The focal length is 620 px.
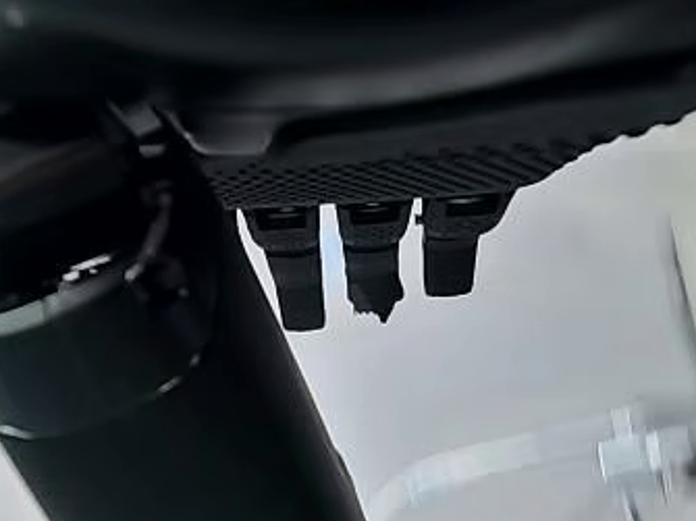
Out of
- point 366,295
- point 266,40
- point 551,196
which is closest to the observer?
point 266,40

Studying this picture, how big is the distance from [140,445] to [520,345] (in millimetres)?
467

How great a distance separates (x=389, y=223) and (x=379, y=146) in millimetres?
89

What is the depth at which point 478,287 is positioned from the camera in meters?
0.495

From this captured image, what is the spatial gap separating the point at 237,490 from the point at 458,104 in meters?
0.043

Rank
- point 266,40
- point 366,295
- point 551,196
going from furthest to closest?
1. point 551,196
2. point 366,295
3. point 266,40

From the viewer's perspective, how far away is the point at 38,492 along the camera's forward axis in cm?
6.1

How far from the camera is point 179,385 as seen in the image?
0.059 metres

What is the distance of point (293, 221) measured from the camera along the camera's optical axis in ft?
0.449

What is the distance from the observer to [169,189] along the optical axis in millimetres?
61

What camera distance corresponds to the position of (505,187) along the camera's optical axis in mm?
89

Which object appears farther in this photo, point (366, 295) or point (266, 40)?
point (366, 295)

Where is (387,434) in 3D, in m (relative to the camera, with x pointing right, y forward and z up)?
(0.033, 0.520, -0.148)

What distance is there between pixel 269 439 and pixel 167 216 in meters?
0.025

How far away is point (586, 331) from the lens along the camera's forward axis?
488 mm

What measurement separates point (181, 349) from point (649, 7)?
47 mm

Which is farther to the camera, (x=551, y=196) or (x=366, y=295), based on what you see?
(x=551, y=196)

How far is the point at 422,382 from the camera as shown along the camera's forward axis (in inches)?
20.12

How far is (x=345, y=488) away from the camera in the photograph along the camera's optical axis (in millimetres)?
72

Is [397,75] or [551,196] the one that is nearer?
[397,75]

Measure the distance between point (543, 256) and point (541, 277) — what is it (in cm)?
1.5

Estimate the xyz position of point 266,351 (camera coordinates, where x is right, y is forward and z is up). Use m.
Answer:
(-0.009, 0.065, -0.010)

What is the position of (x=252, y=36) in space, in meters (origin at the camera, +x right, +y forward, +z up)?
(-0.007, 0.050, 0.017)
